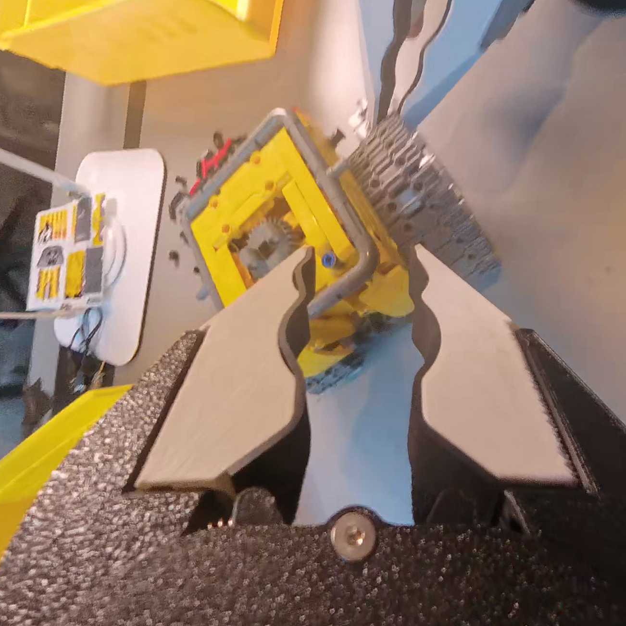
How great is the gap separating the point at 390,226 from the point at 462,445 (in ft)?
0.462

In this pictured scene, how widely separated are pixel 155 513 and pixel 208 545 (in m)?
0.013

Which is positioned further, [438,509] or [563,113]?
[563,113]

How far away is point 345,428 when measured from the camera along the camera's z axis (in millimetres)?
287

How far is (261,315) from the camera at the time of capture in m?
0.102

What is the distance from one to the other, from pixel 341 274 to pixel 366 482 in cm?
18.0

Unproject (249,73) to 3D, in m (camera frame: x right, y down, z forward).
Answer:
(-0.054, -0.219, 0.351)

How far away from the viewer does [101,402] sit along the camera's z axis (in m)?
0.297

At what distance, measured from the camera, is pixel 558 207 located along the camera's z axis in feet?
0.673

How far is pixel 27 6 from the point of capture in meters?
0.422

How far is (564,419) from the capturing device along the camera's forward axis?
6.8 cm

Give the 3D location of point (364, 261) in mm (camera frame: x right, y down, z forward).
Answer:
(22, -21, 153)

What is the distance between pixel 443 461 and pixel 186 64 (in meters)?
0.434

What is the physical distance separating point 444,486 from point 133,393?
0.209 feet

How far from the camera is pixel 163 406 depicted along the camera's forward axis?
3.17 inches

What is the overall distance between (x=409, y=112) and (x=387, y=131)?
1.4 centimetres

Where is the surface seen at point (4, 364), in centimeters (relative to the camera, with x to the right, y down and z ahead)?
(-154.1, 24.7, 224.5)

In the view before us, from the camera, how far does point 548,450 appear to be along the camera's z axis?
0.209ft

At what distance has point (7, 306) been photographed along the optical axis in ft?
7.065

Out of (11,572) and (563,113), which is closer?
(11,572)
